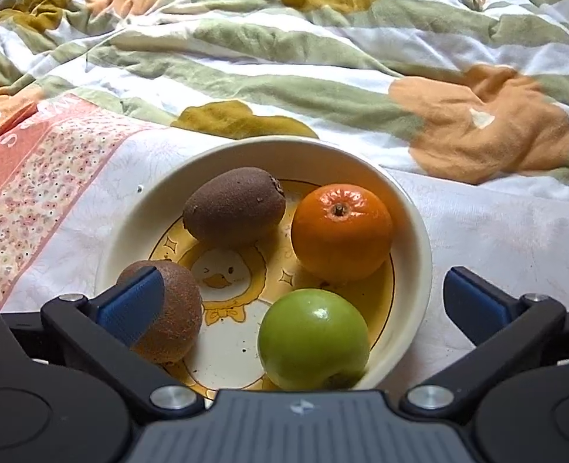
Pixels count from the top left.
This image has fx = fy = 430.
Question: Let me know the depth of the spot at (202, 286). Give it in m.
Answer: 0.272

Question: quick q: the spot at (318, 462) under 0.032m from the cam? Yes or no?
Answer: No.

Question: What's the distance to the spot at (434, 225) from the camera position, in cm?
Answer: 27.8

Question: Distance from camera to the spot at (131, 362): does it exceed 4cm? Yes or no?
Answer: Yes.

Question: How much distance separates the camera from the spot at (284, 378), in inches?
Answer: 7.9

